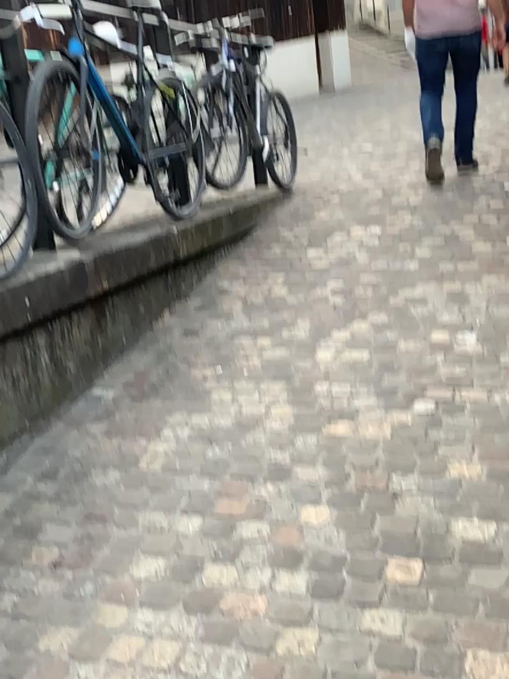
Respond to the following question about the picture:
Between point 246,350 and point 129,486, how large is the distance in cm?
105

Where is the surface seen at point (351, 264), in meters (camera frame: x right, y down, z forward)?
(0.47, -0.37, 4.69)

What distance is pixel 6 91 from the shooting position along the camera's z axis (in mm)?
3153

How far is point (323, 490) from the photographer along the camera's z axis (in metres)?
2.77

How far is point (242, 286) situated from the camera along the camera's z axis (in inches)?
179

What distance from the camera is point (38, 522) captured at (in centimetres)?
277

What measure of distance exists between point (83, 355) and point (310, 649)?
70.8 inches

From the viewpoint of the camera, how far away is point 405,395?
10.8ft

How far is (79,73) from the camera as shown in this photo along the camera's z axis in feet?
12.3

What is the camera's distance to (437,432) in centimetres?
302

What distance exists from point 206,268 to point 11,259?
1781 millimetres

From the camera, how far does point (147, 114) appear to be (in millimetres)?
4710

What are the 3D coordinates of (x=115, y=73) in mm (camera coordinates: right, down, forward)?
(-626, -1196, 4263)

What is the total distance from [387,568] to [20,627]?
890 millimetres

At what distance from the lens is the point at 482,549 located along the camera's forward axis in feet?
8.01

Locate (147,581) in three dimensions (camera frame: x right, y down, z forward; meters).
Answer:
(-0.27, 0.60, 2.46)
